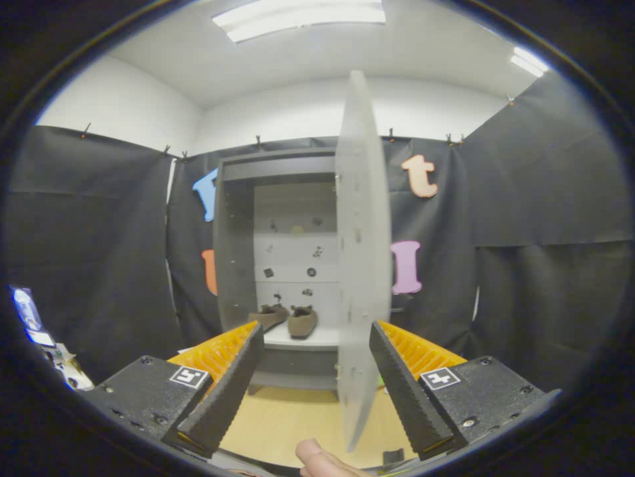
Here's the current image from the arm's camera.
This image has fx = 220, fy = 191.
Find out if the spot at pixel column 194, row 236 is farther than 60 inches from the camera
(yes/no) No
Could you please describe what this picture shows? A fisheye view from a gripper with two jaws facing an open grey cabinet that holds a pair of shoes, with black curtains and colourful letters behind it.
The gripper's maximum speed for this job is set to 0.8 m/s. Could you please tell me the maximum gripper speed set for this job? 0.8 m/s
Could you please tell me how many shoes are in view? Two shoes
Could you estimate how far the spot at pixel column 233, row 271 is from the camera? No need to be exact. 26 inches
Does the gap between the lens and the boxy shoe cabinet at pixel column 276, row 265 exceed 20 inches? (yes/no) Yes
